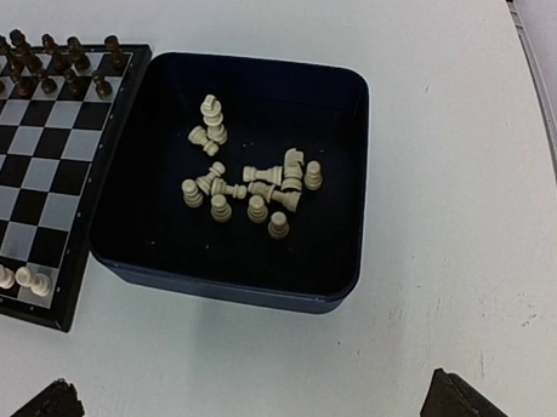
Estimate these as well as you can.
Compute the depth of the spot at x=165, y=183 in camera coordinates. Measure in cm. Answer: In camera coordinates, the spot at x=165, y=183 has a depth of 33.9 cm.
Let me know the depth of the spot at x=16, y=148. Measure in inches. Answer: In this image, the depth of the spot at x=16, y=148 is roughly 13.2 in.
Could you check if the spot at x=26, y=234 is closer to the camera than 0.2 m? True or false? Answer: False.
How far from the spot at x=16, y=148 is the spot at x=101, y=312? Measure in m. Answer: The spot at x=101, y=312 and the spot at x=16, y=148 sit about 0.179 m from each other.
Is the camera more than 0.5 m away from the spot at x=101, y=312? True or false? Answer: False.
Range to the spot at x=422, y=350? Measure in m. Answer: The depth of the spot at x=422, y=350 is 0.290 m.
